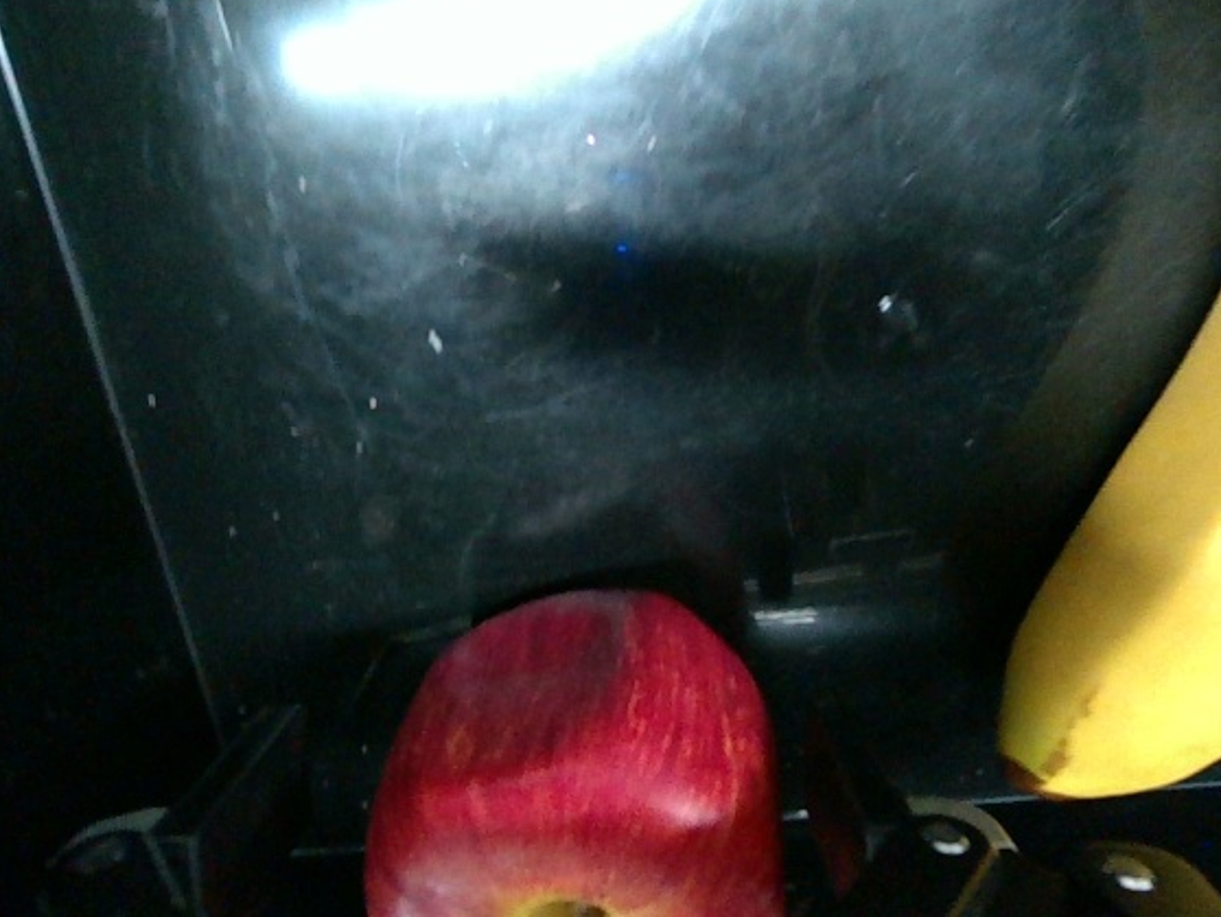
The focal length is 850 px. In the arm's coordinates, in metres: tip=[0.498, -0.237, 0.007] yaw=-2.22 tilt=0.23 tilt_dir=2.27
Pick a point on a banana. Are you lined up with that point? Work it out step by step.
Banana: pixel (1200, 587)
Where the gripper would land: (569, 674)
Error right in the picture: about 0.102 m
Error up in the picture: about 0.041 m
Picture right, in the arm's axes = (cos(yaw), sin(yaw)) = (cos(-2.22), sin(-2.22)) = (-0.605, -0.797)
Picture up, in the arm's axes = (-sin(yaw), cos(yaw)) = (0.797, -0.605)
Move = error right * picture right + error up * picture up = 0.102 * (-0.605, -0.797) + 0.041 * (0.797, -0.605) = (-0.029, -0.106) m
Goal = tip + move = (0.498, -0.237) + (-0.029, -0.106) = (0.469, -0.343) m
Length of the move = sqrt((-0.029)^2 + (-0.106)^2) = 0.110 m
Lined up (within 0.02 m)? 0.110 >= 0.02, so no
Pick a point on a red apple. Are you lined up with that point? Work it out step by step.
Red apple: pixel (565, 745)
Where the gripper would land: (569, 674)
Error right in the picture: about 0.005 m
Error up in the picture: about 0.028 m, ignoring height (the point only appears below the landing spot because of the viewpoint)
Picture right, in the arm's axes = (cos(yaw), sin(yaw)) = (cos(-2.22), sin(-2.22)) = (-0.605, -0.797)
Picture up, in the arm's axes = (-sin(yaw), cos(yaw)) = (0.797, -0.605)
Move = error right * picture right + error up * picture up = 0.005 * (-0.605, -0.797) + 0.028 * (0.797, -0.605) = (0.019, -0.021) m
Goal = tip + move = (0.498, -0.237) + (0.019, -0.021) = (0.517, -0.258) m
Length of the move = sqrt(0.019^2 + (-0.021)^2) = 0.028 m
Lined up (within 0.02 m)? 0.028 >= 0.02, so no
